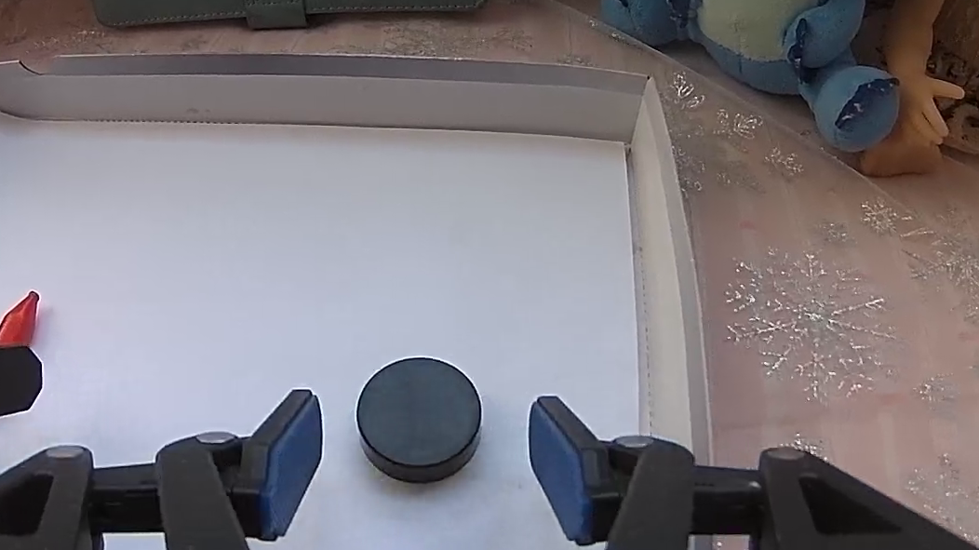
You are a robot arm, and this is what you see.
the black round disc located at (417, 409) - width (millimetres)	33
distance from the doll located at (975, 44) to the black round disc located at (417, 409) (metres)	0.31
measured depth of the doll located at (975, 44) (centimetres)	25
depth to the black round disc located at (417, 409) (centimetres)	18
